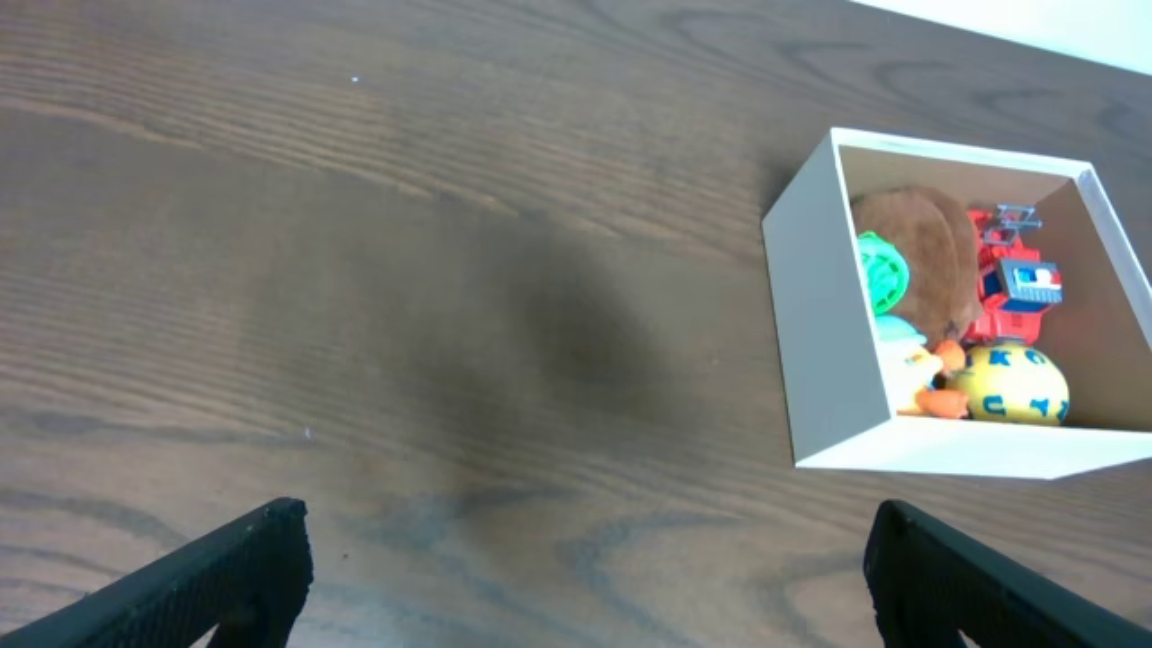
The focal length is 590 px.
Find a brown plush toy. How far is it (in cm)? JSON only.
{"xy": [918, 218], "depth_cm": 35.8}
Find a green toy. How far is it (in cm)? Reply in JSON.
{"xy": [882, 261], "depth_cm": 34.4}
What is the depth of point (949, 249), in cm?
35.0
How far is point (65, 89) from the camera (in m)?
0.402
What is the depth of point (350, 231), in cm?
38.9
